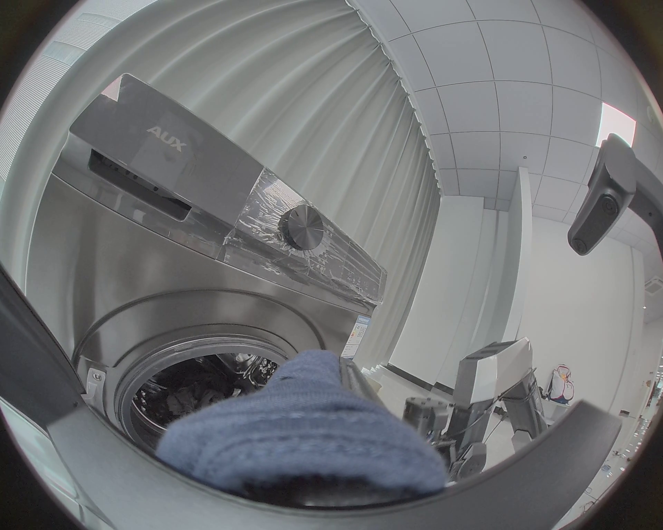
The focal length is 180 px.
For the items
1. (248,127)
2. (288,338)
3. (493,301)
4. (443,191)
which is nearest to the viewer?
(288,338)

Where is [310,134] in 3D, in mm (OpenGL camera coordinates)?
(-99, 646, -768)

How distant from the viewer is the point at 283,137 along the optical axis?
67.9cm

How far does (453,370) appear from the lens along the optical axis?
1.898 m

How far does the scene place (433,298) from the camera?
7.566ft

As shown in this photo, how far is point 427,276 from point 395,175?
5.386ft

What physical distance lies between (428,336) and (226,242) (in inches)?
105.58

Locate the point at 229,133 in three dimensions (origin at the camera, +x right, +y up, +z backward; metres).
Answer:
(-0.376, 0.486, -0.518)

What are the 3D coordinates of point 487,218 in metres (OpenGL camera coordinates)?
(2.558, 0.731, -2.281)

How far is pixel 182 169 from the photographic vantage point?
4.87 inches

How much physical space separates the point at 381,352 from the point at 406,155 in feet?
7.417

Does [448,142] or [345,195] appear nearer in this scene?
[345,195]

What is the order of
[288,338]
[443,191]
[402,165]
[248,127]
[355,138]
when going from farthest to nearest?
[443,191]
[402,165]
[355,138]
[248,127]
[288,338]

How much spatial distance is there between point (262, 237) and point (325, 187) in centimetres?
81.6

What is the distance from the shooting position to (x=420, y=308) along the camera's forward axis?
2351 millimetres

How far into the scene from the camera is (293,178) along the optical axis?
0.771 meters

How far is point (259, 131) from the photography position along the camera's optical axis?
0.606 meters

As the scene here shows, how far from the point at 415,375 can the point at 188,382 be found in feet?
8.610

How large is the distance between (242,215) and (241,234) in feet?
0.066

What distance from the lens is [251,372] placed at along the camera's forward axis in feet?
1.765

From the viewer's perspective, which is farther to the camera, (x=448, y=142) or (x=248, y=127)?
(x=448, y=142)

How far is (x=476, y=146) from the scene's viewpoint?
5.015 ft

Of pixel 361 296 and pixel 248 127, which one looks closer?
pixel 361 296
